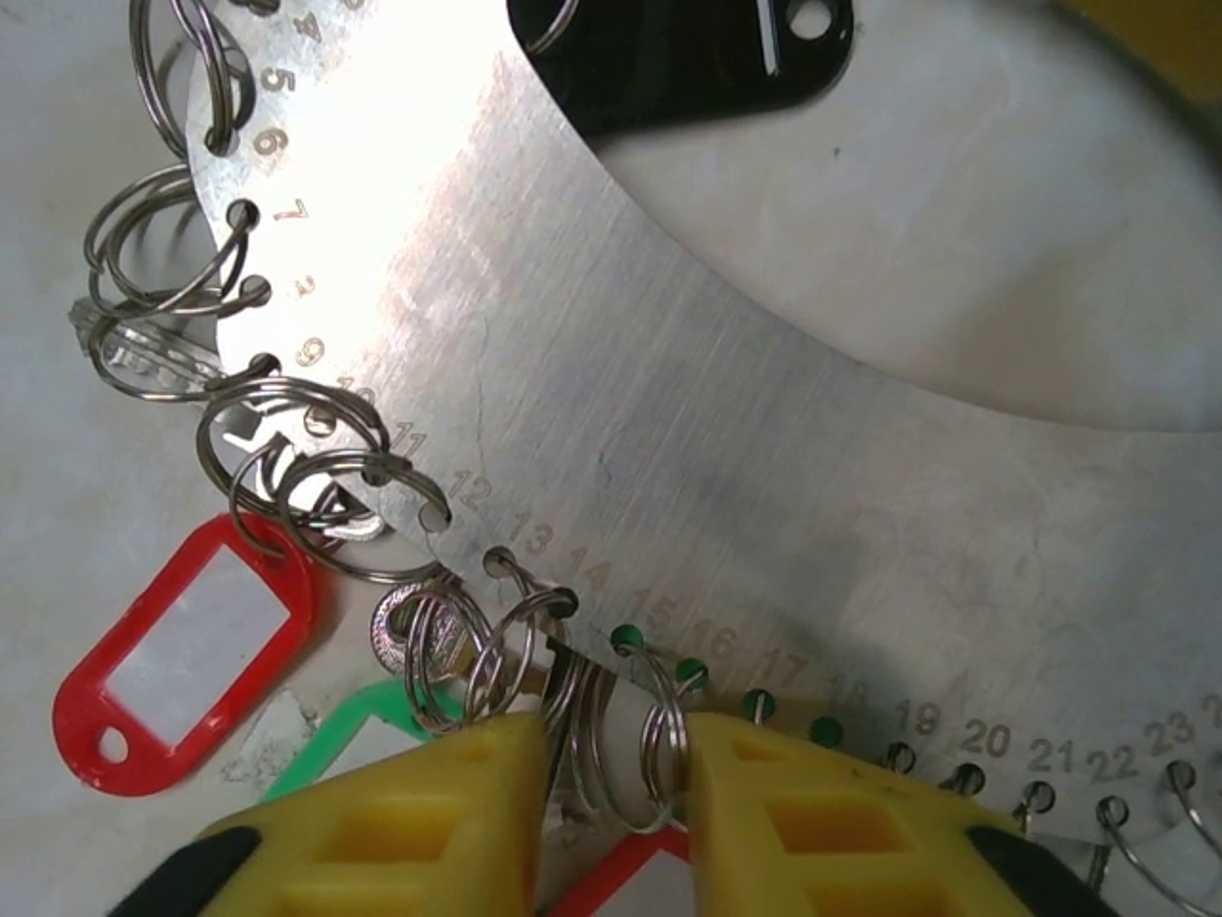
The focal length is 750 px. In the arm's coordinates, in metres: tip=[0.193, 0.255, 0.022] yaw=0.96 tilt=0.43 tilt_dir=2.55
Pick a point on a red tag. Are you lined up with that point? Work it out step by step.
Red tag: at (128, 688)
Going straight down, the gripper lands at: (616, 715)
Gap right in the picture ≈ -0.071 m
Gap up in the picture ≈ 0.003 m
Picture right, in the arm's axes = (cos(yaw), sin(yaw)) = (cos(0.96), sin(0.96)) = (0.574, 0.819)
Picture up, in the arm's axes = (-sin(yaw), cos(yaw)) = (-0.819, 0.574)
Move = gap right · picture right + gap up · picture up = -0.071 · (0.574, 0.819) + 0.003 · (-0.819, 0.574) = (-0.043, -0.056) m
Target = tip + move = (0.193, 0.255) + (-0.043, -0.056) = (0.150, 0.199) m
Distance to move = √((-0.043)² + (-0.056)²) = 0.071 m
Lined up (within 0.02 m)? 0.071 ≥ 0.02, so no
